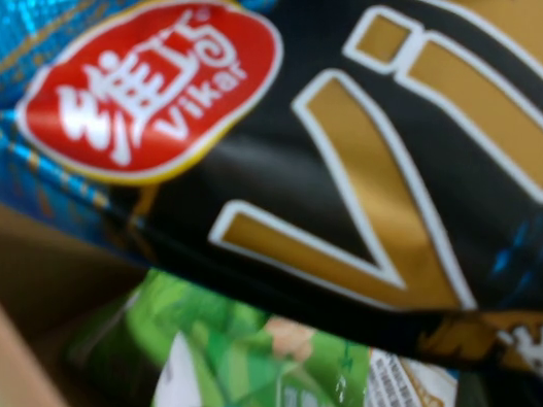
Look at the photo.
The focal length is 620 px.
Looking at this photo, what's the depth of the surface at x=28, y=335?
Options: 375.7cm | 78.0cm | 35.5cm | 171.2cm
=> 35.5cm
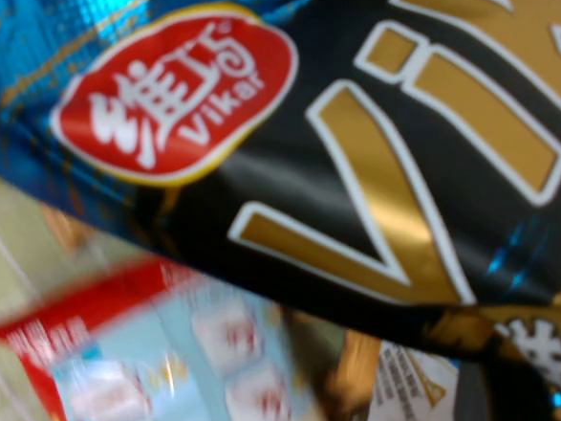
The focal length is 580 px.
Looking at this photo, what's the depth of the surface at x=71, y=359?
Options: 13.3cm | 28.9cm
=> 28.9cm
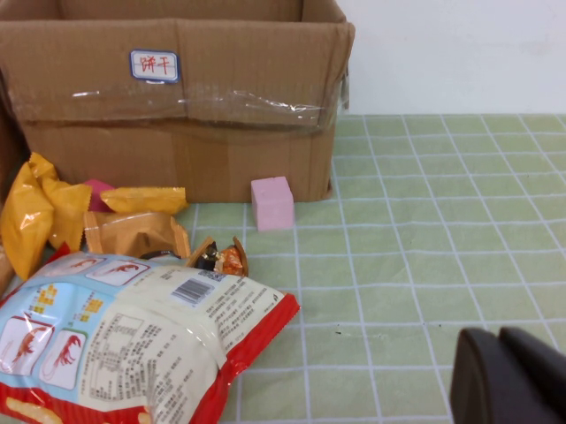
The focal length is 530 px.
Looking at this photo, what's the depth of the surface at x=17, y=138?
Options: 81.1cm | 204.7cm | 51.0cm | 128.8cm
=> 51.0cm
